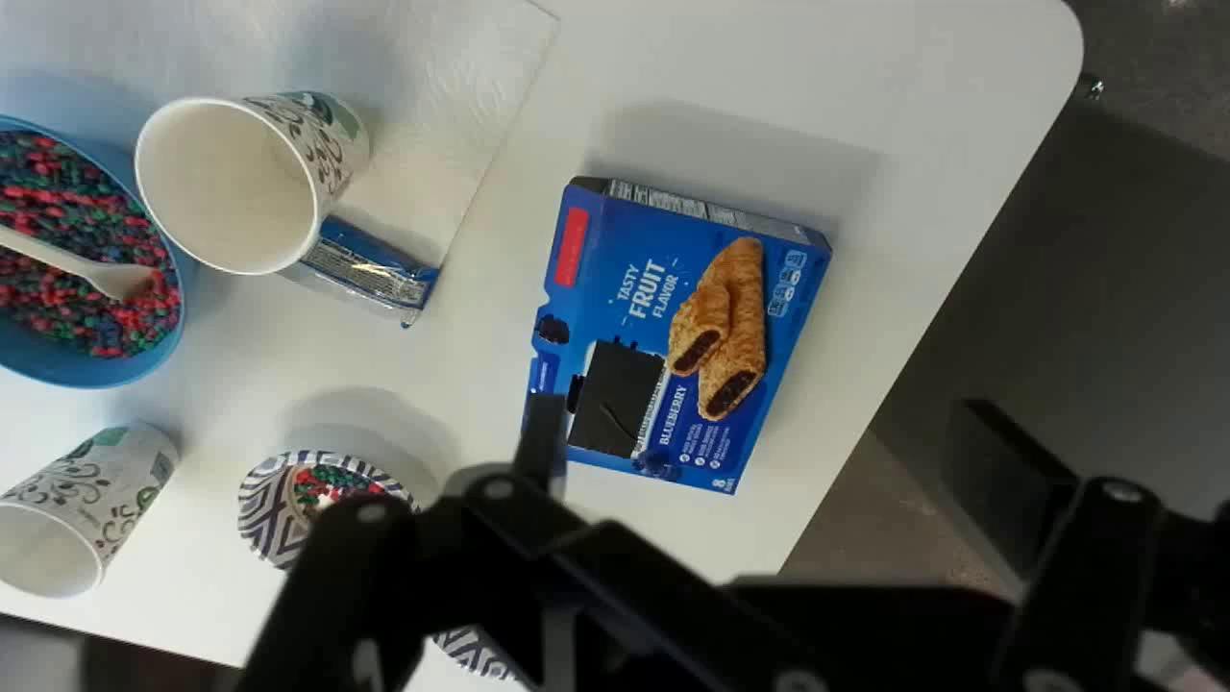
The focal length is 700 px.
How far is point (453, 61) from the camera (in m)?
0.41
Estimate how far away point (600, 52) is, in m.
0.41
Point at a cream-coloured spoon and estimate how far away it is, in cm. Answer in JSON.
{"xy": [117, 280], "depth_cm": 44.6}
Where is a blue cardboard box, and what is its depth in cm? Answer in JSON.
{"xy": [680, 284], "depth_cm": 43.5}
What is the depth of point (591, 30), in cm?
40.4
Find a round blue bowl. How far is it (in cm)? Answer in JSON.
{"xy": [36, 357], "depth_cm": 46.9}
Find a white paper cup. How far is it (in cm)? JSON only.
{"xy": [250, 161], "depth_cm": 41.5}
